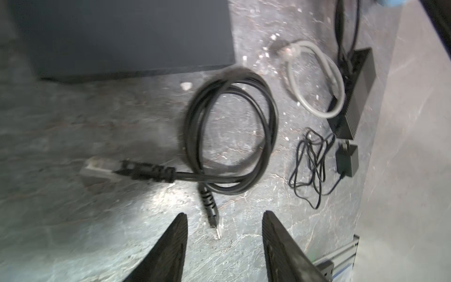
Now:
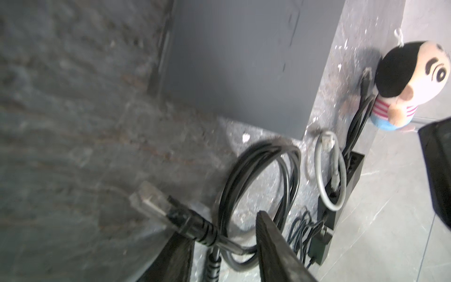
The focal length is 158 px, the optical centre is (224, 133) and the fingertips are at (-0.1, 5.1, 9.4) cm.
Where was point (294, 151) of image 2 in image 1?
[250, 78]
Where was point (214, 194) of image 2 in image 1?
[178, 142]
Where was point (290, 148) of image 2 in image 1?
[242, 77]
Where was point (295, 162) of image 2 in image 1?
[261, 88]
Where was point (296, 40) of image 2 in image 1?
out of view
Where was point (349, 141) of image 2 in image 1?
[340, 41]
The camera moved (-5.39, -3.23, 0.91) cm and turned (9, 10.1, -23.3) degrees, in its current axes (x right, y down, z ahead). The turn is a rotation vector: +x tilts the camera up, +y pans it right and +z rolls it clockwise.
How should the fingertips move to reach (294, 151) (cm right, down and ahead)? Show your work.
Match in image 1: (250, 78)
Lens distortion: small
Without the rotation = (250, 78) rotated by (-9, -10.1, 23.3) degrees = (236, 113)
Shift in x = 236 − 294 = -58 px
Pixels from centre = 236 − 224 = 12 px
Depth = (focal length × move right − pixels from centre × move ahead) / shift = (158 × (-5.39) − 12 × 0.91) / (-58) = (-851.62 − 10.92) / (-58) = -862.54 / (-58) = 14.9 cm
Right of the camera = (x − centre x) × depth / focal length = (294 − 224) × 14.9 / 158 = 6.6 cm
Down from the camera = (y − centre y) × depth / focal length = (151 − 133) × 14.9 / 158 = 1.7 cm
From the fingertips = (right, down, depth) − fingertips = (6.6, 1.7, 14.9) − (-0.1, 5.1, 9.4) = (6.7, -3.4, 5.5) cm
Would the fingertips close on that exact spot? no
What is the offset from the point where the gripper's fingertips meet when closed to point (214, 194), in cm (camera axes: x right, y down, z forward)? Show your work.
Match in image 1: (178, 142)
Lens distortion: small
Without the rotation = (178, 142) rotated by (-9, -10.1, 23.3) degrees = (141, 142)
Shift in x = 141 − 214 = -73 px
Pixels from centre = 141 − 224 = -83 px
Depth = (focal length × move right − pixels from centre × move ahead) / shift = (158 × (-5.39) − (-83) × 0.91) / (-73) = (-851.62 − (-75.53)) / (-73) = -776.09 / (-73) = 10.6 cm
Right of the camera ≈ -0.7 cm
Down from the camera ≈ 3.8 cm
From the fingertips = (right, down, depth) − fingertips = (-0.7, 3.8, 10.6) − (-0.1, 5.1, 9.4) = (-0.6, -1.3, 1.2) cm
Would the fingertips close on that exact spot? no
